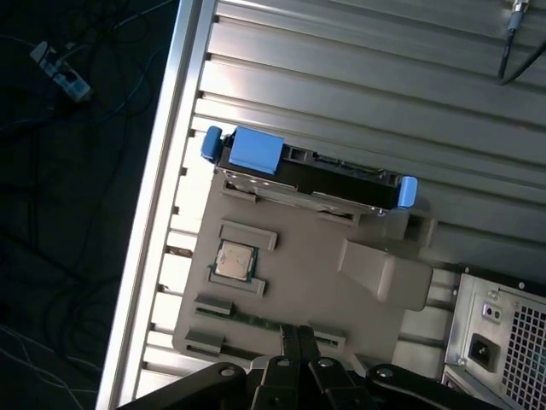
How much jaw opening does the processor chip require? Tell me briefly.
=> Somewhere near 34 mm.
